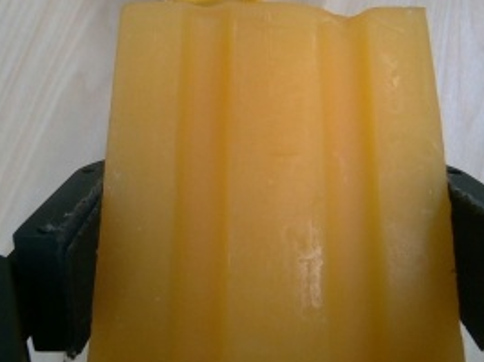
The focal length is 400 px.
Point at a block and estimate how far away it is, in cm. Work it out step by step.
Pixel: (272, 185)
Edge pixels: (104, 188), (446, 188)
Size in pixels = 446 − 104 = 342 px
Real size ≈ 6.7 cm
Distance from the camera = focal length × real size / size in pixels = 400 × 6.7 / 342 = 7.8 cm
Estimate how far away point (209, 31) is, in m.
0.083
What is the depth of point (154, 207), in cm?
7.6
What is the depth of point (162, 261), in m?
0.074
